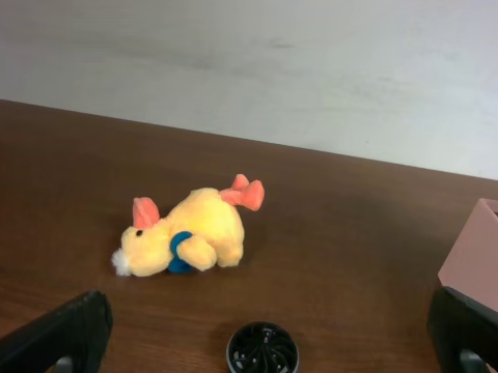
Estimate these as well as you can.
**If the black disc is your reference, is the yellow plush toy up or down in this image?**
up

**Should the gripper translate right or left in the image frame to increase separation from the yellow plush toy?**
right

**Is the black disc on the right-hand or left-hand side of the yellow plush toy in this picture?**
right

